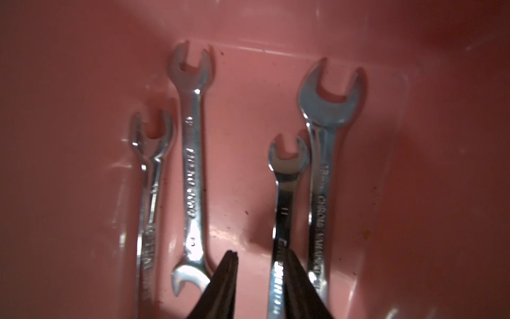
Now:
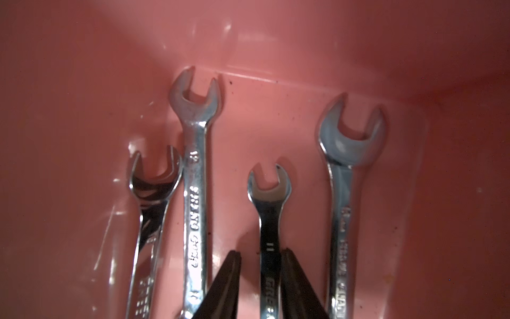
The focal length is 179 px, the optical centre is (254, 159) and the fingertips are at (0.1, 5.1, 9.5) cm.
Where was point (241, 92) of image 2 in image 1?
[231, 62]
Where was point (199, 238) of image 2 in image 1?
[195, 192]
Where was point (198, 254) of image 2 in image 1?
[195, 206]
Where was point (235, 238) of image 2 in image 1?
[229, 194]
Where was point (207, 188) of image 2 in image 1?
[202, 149]
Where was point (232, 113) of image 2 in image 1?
[223, 81]
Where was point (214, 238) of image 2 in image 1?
[209, 193]
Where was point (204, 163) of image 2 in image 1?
[199, 128]
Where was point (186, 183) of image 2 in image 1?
[183, 145]
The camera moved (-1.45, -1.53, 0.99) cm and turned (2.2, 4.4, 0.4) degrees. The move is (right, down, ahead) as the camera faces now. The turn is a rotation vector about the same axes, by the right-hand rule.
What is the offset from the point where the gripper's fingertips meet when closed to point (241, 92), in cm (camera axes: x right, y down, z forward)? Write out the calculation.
In image 1: (231, 62)
Lens distortion: small
Without the rotation = (231, 62) rotated by (-2.2, -4.4, -0.4) degrees = (217, 70)
Parallax in x = 217 - 241 = -24 px
Pixels from centre = 217 - 254 = -37 px
Depth = (focal length * move right - pixels from centre * move ahead) / parallax = (179 * (-1.45) - (-37) * 0.99) / (-24) = (-259.55 - (-36.63)) / (-24) = -222.92 / (-24) = 9.3 cm
Right of the camera ~ -0.7 cm
Down from the camera ~ -3.2 cm
From the fingertips = (right, down, depth) - fingertips = (-0.7, -3.2, 9.3) - (0.1, 5.1, 9.5) = (-0.8, -8.3, -0.2) cm
Is that point where the fingertips would close? no
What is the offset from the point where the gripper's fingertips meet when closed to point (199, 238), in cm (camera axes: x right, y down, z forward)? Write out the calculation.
In image 1: (195, 192)
Lens distortion: small
Without the rotation = (195, 192) rotated by (-2.2, -4.4, -0.4) degrees = (179, 201)
Parallax in y = 201 - 238 = -37 px
Pixels from centre = 201 - 159 = 42 px
Depth = (focal length * move down - pixels from centre * move ahead) / parallax = (179 * (-1.53) - 42 * 0.99) / (-37) = (-273.87 - 41.58) / (-37) = -315.45 / (-37) = 8.5 cm
Right of the camera ~ -2.7 cm
Down from the camera ~ 3.5 cm
From the fingertips = (right, down, depth) - fingertips = (-2.7, 3.5, 8.5) - (0.1, 5.1, 9.5) = (-2.8, -1.6, -1.0) cm
Is that point where the fingertips would close? no
